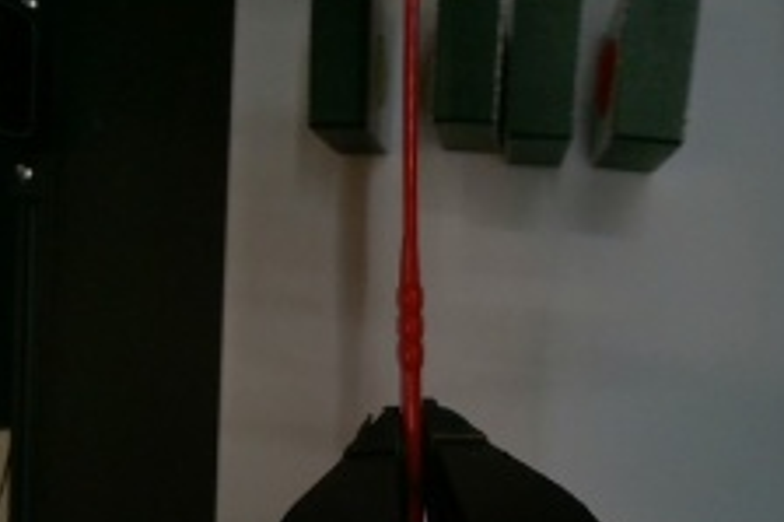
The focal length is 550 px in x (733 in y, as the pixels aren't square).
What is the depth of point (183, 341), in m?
0.236
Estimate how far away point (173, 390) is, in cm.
23.7
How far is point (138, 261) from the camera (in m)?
0.239
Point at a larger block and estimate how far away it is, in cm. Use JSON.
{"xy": [470, 22], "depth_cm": 17.5}
